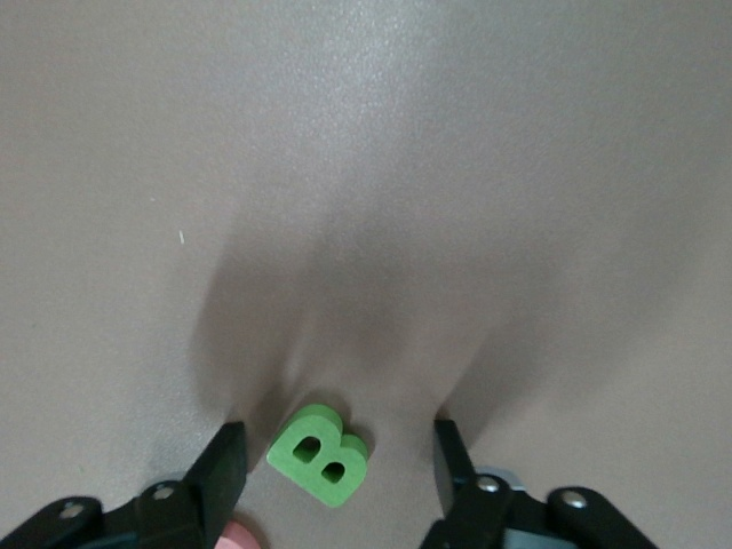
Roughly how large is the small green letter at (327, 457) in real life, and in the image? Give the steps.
Real span ≈ 3.2 cm
Edges: (286, 424), (360, 483)
Apparent span = √((360 − 286)² + (483 − 424)²) = 95 px
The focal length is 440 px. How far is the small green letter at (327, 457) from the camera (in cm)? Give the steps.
Distance = focal length × real span ÷ apparent span = 440 × 3.2 ÷ 95 = 14.8 cm
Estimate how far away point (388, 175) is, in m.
0.14
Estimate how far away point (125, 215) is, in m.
0.14
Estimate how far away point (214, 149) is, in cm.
13.5
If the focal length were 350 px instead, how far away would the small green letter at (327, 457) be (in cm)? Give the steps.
Distance = focal length × real span ÷ apparent span = 350 × 3.2 ÷ 95 = 11.8 cm
